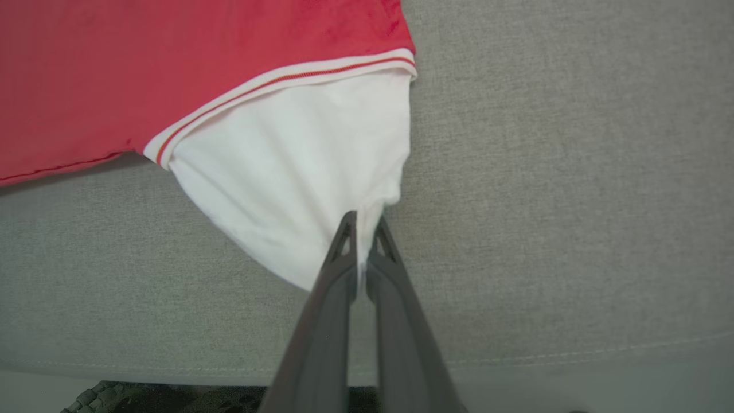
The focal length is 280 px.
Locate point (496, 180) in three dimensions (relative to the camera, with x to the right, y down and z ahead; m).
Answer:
(0.073, -0.013, 0.155)

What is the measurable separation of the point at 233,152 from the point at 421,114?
105 mm

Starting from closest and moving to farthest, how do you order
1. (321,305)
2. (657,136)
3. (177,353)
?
(321,305) → (657,136) → (177,353)

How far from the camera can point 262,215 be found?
0.134 meters

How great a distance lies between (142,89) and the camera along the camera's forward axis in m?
0.179

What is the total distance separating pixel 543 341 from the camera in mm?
149

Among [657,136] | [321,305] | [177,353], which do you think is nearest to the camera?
[321,305]

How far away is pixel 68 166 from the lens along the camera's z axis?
184 mm

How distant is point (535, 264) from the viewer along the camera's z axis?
15.1cm

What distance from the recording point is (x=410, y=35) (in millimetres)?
160

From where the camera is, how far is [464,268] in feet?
0.509

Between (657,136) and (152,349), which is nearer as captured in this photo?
(657,136)

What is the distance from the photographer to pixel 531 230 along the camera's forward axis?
15.2cm

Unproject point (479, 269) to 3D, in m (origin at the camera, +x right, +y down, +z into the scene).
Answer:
(0.063, 0.037, 0.154)

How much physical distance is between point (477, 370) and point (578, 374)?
54mm

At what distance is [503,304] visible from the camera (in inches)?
6.00

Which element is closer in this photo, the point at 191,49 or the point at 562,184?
the point at 562,184

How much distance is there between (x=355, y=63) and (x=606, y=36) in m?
0.147

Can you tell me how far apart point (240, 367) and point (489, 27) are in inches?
10.01

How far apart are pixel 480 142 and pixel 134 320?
0.245 meters

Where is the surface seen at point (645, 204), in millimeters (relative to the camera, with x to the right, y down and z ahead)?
(150, 1, 143)

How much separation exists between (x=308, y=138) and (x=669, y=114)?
0.194m

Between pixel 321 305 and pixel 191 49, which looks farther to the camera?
pixel 191 49
